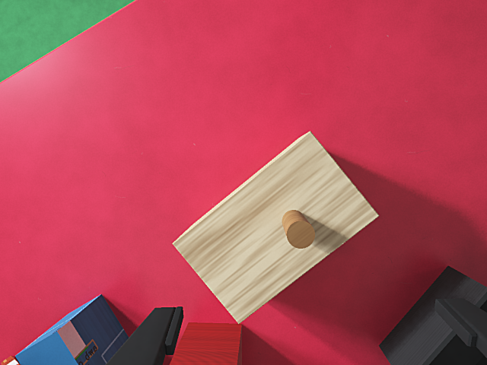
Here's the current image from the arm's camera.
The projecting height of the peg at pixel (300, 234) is 33 mm.
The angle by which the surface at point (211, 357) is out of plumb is 0 deg.
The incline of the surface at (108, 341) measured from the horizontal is 90 deg.
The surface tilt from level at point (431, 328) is 90 deg.
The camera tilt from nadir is 5 deg.
